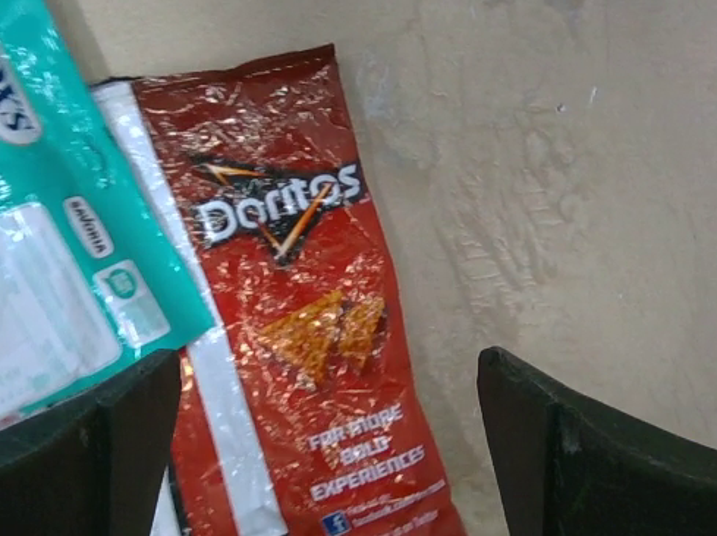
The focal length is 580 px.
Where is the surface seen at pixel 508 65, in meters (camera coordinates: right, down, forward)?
(0.055, -0.075, 0.219)

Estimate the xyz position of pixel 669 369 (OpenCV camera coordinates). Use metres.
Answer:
(0.137, 0.045, 0.256)

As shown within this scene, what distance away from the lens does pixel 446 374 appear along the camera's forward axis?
241mm

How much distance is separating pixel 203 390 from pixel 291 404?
32mm

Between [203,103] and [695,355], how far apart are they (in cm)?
23.0

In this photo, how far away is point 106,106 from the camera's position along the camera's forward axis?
19.3 centimetres

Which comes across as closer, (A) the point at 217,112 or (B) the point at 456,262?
(A) the point at 217,112

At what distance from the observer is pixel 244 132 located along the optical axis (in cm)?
20.0

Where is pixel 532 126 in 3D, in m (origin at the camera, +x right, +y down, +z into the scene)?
(0.066, -0.054, 0.225)

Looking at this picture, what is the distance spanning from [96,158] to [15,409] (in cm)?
8.7

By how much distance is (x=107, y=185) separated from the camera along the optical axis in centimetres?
19.4

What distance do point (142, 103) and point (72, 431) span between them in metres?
0.137

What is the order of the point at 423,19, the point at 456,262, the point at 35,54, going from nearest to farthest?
1. the point at 35,54
2. the point at 423,19
3. the point at 456,262

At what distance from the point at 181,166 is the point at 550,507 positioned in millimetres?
157

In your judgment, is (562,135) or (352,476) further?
(562,135)

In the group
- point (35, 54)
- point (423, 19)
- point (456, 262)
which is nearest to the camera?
point (35, 54)

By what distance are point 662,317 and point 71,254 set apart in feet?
0.768

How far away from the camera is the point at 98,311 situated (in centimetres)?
18.6

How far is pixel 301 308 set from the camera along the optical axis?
0.688ft

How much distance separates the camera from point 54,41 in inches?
7.24

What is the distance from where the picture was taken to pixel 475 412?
0.247 m

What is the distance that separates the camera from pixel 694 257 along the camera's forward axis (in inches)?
9.69
